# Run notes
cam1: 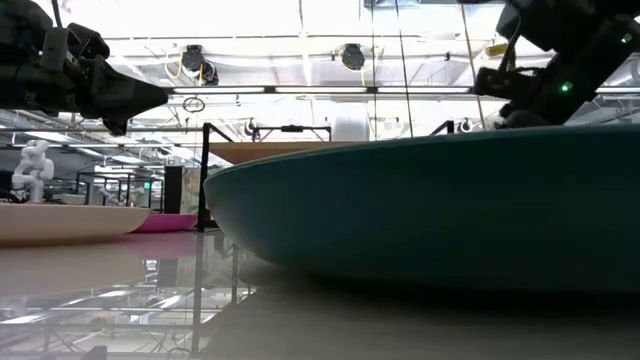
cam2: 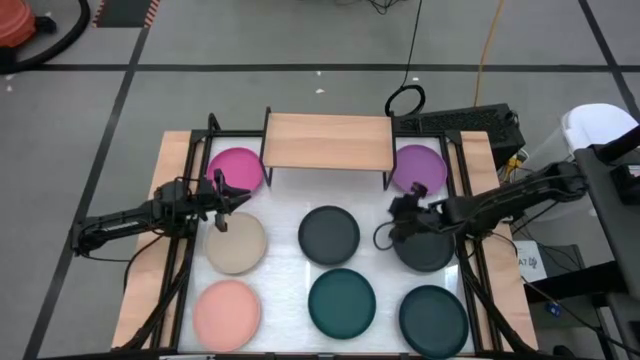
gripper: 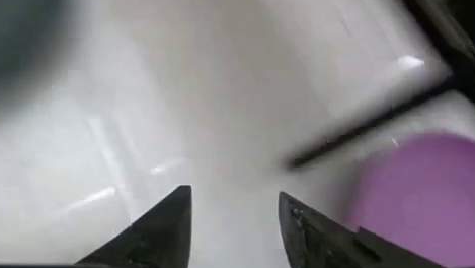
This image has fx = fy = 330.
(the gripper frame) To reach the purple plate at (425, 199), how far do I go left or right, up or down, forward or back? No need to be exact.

Move 16 centimeters right, 7 centimeters down and 11 centimeters forward.

